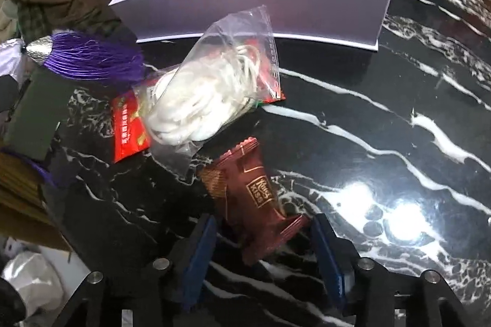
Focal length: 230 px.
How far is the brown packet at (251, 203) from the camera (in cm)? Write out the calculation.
Actual size: about 5.9 cm
Opposite edges: (220, 156), (280, 245)
Apparent size = sqrt((280 - 220)^2 + (245 - 156)^2) = 107 px
Distance = focal length * actual size / apparent size = 230 * 5.9 / 107 = 12.7 cm
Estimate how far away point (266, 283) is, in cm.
12.2
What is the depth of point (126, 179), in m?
0.15
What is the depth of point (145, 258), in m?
0.14
